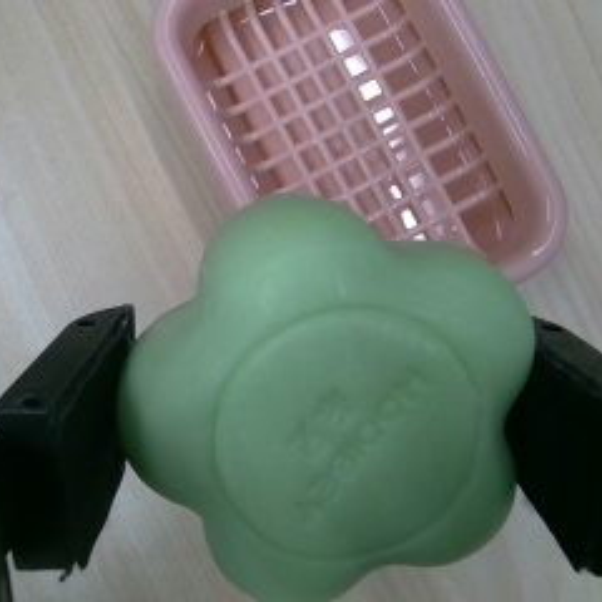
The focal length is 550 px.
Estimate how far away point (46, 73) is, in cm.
18.4
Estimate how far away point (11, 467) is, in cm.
6.6
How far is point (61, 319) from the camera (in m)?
0.181
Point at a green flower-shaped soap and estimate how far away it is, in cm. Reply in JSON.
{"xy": [324, 382], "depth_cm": 7.0}
